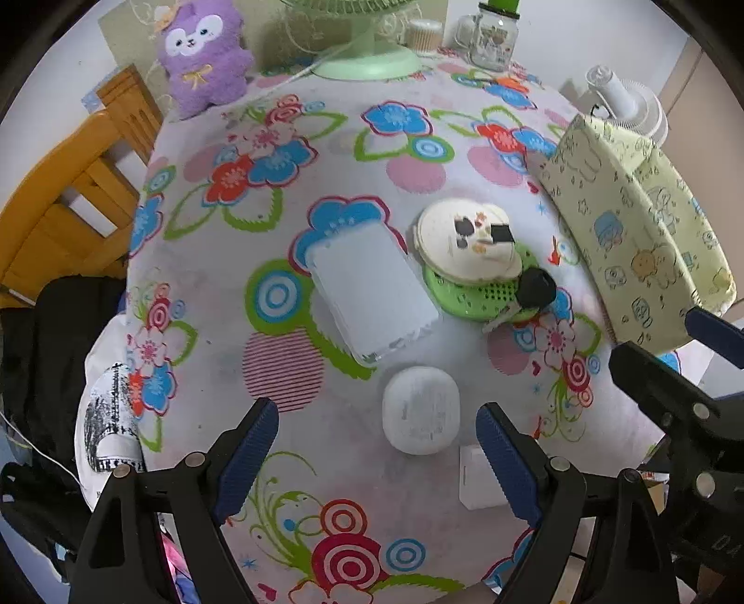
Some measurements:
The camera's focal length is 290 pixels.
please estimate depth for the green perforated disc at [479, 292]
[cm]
approximately 19.2 cm

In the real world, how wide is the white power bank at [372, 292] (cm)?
approximately 5.5 cm

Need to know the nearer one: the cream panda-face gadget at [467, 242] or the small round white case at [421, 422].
the small round white case

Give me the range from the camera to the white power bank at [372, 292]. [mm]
approximately 167 mm

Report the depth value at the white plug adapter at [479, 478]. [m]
approximately 0.146 m

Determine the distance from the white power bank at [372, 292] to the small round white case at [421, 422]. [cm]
approximately 8.1 cm

